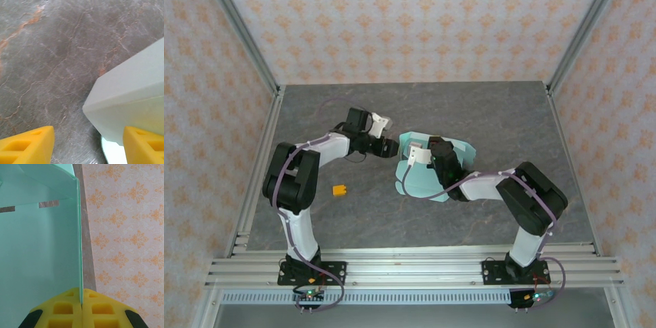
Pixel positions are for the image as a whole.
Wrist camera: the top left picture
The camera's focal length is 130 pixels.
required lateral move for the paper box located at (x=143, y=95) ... right
